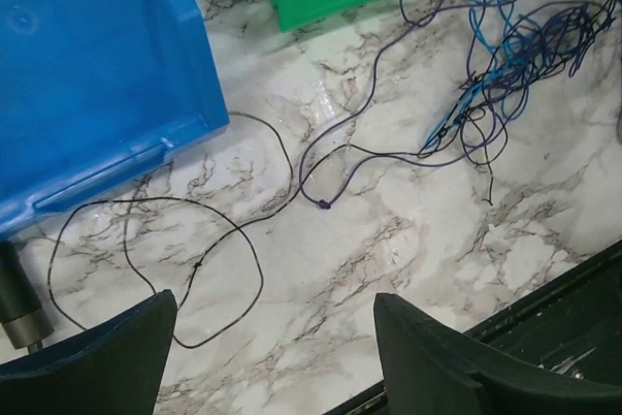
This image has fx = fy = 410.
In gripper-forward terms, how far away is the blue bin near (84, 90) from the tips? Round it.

Roughly 16 cm ahead of the tips.

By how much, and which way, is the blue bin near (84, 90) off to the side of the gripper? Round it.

Just about 13 cm left.

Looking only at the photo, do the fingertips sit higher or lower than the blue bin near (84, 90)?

The fingertips are lower in the photo.

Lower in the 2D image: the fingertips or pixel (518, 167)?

The fingertips are lower in the 2D image.

